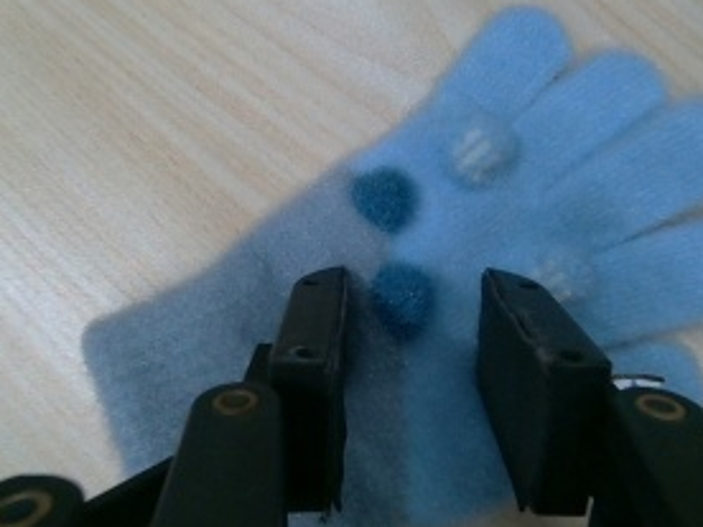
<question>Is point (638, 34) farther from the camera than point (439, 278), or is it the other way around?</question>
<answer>point (638, 34)</answer>
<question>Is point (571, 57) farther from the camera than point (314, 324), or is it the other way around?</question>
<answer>point (571, 57)</answer>
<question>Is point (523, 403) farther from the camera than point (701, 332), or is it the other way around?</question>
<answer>point (701, 332)</answer>
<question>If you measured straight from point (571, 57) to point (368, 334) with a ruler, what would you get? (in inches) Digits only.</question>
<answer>3.0</answer>
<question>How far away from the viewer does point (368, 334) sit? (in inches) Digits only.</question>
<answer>3.6</answer>
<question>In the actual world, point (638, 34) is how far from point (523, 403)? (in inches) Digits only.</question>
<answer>3.6</answer>
